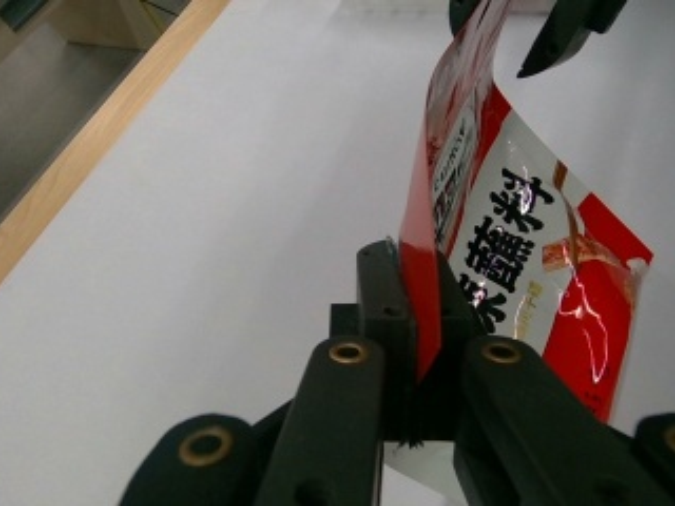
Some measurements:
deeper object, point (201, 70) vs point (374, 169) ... point (201, 70)
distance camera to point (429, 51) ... 36 cm
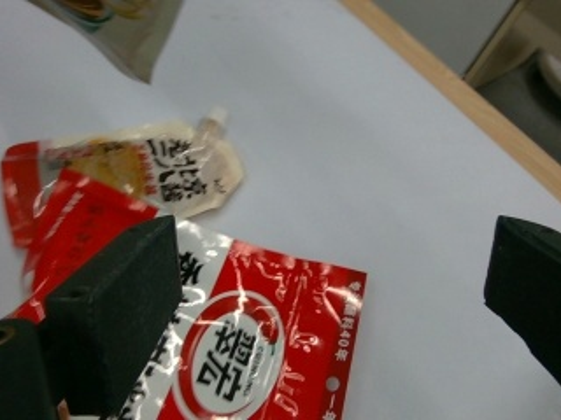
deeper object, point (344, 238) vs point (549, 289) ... point (344, 238)
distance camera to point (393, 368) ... 26 cm
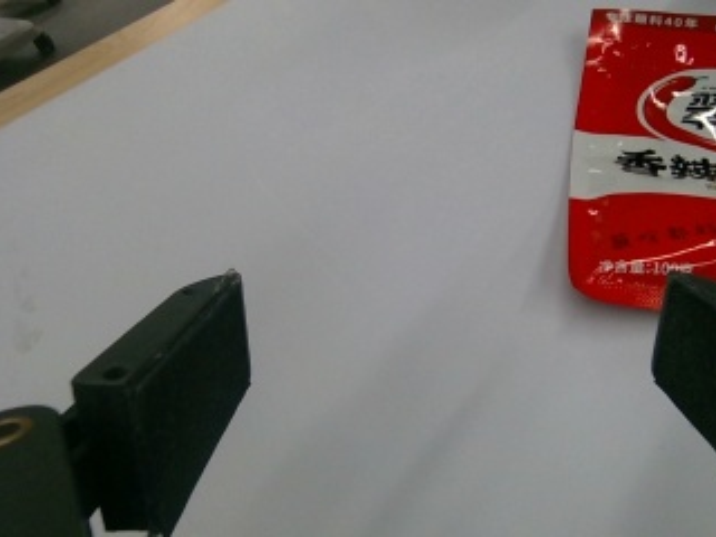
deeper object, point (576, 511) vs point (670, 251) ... point (670, 251)
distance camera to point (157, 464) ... 7 cm
